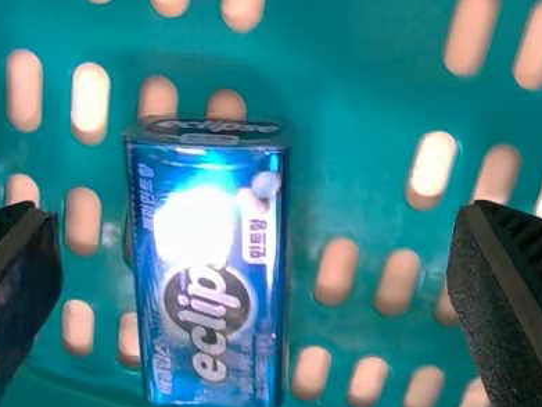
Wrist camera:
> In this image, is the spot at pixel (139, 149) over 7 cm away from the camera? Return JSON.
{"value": true}
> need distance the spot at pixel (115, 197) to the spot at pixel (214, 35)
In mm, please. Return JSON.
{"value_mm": 54}
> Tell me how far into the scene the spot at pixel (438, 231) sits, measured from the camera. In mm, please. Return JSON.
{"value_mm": 150}
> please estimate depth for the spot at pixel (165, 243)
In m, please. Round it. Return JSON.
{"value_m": 0.13}
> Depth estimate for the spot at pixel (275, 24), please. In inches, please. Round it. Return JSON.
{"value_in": 5}
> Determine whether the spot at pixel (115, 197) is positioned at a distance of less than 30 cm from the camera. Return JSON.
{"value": true}
